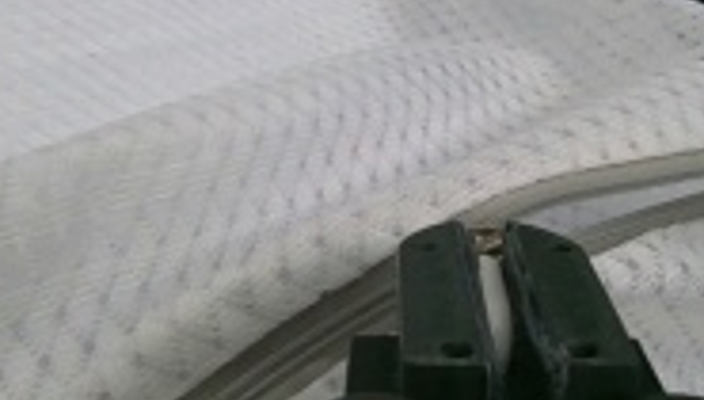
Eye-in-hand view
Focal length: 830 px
Along the viewing direction, how far away is point (138, 299)?
[A] 8.1 centimetres
[B] 4.0 centimetres
[C] 5.7 centimetres
[D] 11.6 centimetres

D

Give me the range from the camera to point (62, 222).
[A] 13.8 centimetres
[B] 29.9 centimetres
[C] 64.7 centimetres
[D] 6.4 centimetres

A

Determine whether point (5, 230) is positioned farther from the camera than point (157, 32).
[A] Yes
[B] No

B

